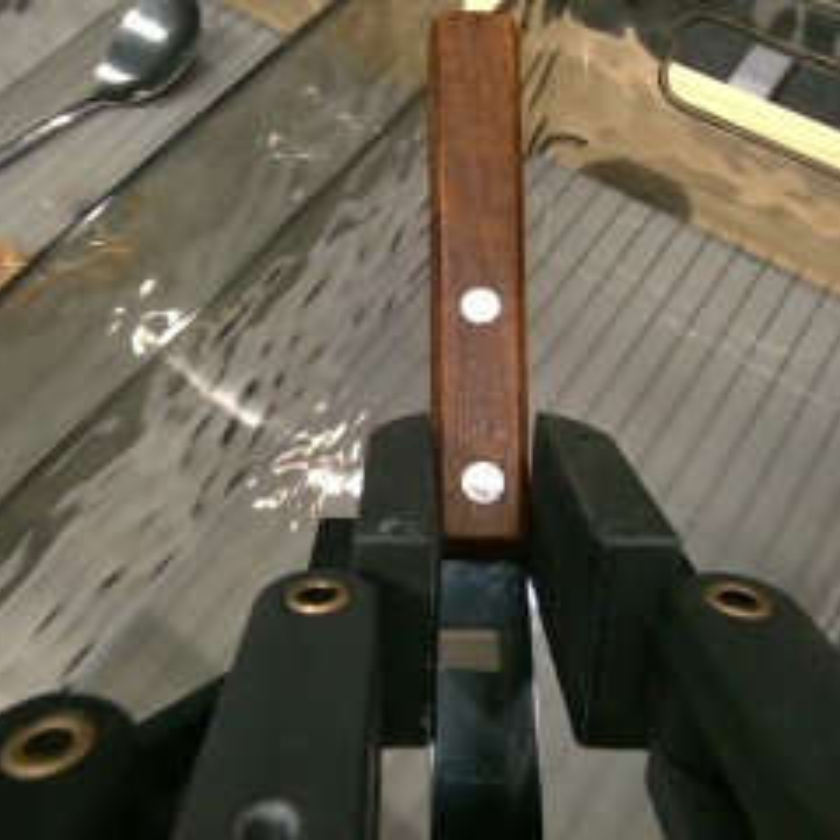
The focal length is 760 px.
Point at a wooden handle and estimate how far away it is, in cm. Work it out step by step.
Pixel: (481, 404)
Edge pixels: (434, 283), (521, 282)
Apparent span = sqrt((521 - 434)**2 + (283 - 282)**2) = 87 px
Physical span ~ 1.1 cm
Depth = focal length * physical span / apparent span = 760 * 1.1 / 87 = 9.6 cm
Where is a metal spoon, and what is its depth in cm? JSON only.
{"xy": [152, 50], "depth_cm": 27.9}
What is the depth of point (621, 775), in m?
0.183
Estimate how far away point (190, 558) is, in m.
0.209
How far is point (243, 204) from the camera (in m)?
0.212
